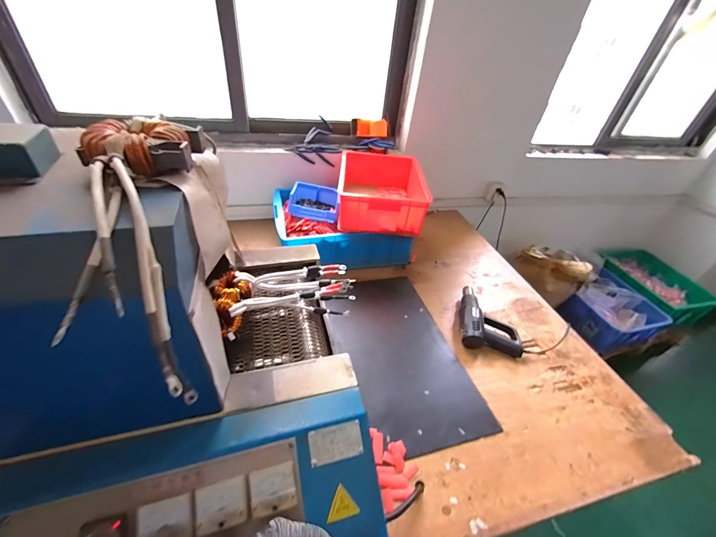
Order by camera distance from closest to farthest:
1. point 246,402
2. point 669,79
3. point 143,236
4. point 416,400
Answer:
point 143,236 → point 246,402 → point 416,400 → point 669,79

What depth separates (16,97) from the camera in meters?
1.010

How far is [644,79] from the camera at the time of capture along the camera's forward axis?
1465 mm

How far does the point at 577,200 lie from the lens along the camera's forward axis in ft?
6.606

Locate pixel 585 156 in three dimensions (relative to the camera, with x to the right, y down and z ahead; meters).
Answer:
(1.194, -0.589, 1.590)

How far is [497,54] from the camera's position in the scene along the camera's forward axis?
1257 mm

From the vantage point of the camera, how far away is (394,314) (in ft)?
3.268

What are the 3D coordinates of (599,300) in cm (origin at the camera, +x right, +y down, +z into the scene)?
(135.1, 18.1, 169.6)

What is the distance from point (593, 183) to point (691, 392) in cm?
123.1

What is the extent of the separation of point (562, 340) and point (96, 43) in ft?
6.886

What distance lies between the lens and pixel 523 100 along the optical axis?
132.9cm

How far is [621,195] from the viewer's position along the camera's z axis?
1879mm

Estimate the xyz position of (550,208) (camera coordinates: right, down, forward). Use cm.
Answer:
(133.5, -41.7, 210.5)

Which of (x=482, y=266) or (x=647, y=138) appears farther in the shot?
(x=647, y=138)

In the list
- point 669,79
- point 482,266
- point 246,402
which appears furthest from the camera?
point 669,79

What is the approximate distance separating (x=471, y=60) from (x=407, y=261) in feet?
2.997

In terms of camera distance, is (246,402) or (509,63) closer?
(246,402)

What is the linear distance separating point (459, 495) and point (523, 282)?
0.820 m

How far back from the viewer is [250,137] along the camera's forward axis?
1203 mm

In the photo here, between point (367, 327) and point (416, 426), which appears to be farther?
point (367, 327)

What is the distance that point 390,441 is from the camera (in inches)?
26.99

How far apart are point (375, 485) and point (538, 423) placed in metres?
0.511

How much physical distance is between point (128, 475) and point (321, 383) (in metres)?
0.287
